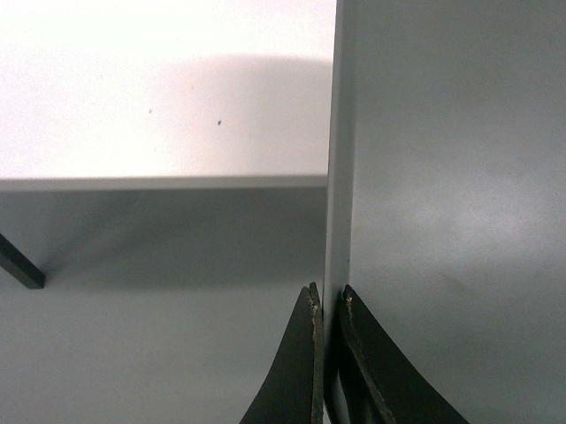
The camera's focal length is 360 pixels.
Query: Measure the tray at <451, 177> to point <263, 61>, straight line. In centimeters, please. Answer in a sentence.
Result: From the tray at <451, 177> to point <263, 61> it is 22.3 cm.
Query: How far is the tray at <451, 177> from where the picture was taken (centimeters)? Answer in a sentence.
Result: From where the picture was taken, the tray at <451, 177> is about 11.5 cm away.
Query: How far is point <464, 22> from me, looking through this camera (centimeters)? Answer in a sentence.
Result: From the look of it, point <464, 22> is 12.8 cm from the camera.
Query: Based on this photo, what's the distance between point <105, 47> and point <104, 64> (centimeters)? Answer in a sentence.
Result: The distance of point <105, 47> from point <104, 64> is about 1.9 cm.
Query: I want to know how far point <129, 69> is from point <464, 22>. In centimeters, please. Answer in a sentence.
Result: The segment joining point <129, 69> and point <464, 22> has a length of 24.6 cm.
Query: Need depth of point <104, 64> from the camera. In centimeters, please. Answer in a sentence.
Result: Point <104, 64> lies at roughly 27.8 cm from the camera.
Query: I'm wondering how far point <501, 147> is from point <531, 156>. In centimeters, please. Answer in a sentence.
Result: The distance separating point <531, 156> and point <501, 147> is roughly 1.0 cm.
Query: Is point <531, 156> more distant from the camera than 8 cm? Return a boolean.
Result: True
